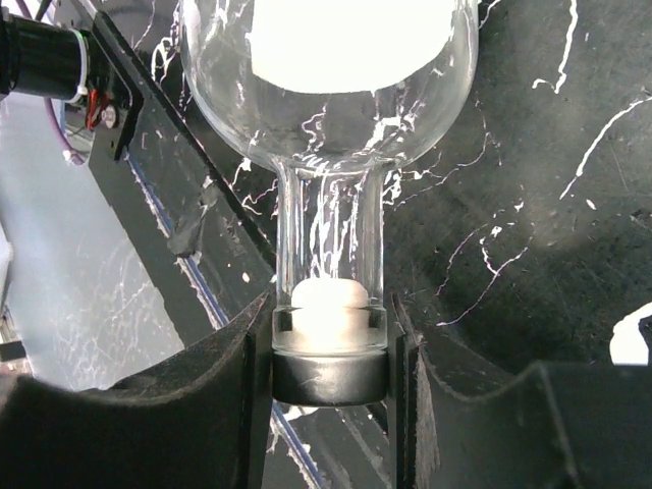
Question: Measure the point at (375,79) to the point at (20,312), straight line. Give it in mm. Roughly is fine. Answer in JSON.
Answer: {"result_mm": 735}

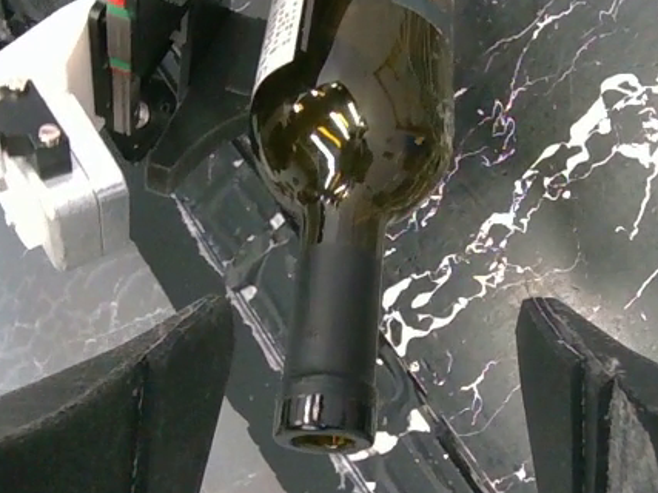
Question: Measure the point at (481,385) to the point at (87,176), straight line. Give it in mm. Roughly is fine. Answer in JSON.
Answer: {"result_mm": 279}

